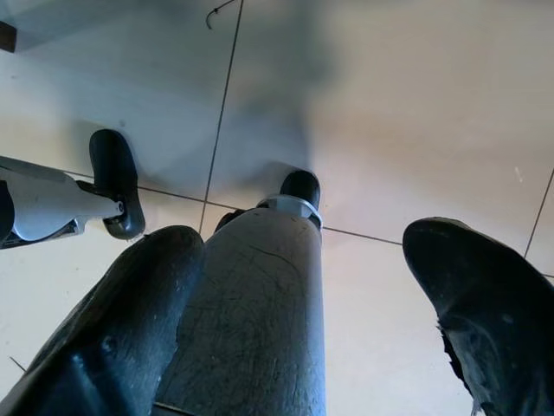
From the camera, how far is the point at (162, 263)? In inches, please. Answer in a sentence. The point at (162, 263) has a depth from the camera of 3.1 inches.
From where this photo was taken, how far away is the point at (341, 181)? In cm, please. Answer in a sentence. The estimated depth of the point at (341, 181) from the camera is 60.7 centimeters.
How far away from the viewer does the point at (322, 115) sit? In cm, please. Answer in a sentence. The camera sees the point at (322, 115) at a depth of 58.5 centimeters.
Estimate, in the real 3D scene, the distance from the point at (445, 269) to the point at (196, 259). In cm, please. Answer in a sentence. As the crow flies, the point at (445, 269) to the point at (196, 259) is 6.4 centimeters.
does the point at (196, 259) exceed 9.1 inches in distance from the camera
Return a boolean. False
